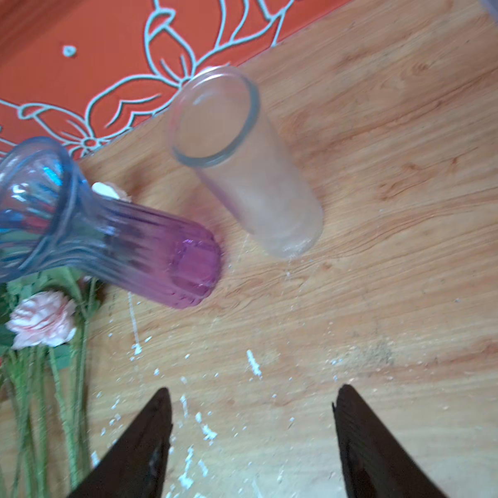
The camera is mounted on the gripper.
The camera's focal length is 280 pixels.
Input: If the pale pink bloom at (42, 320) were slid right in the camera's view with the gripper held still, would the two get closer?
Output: Yes.
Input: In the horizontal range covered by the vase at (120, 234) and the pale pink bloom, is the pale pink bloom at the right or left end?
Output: Left.
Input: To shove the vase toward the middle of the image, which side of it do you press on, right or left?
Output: Left.
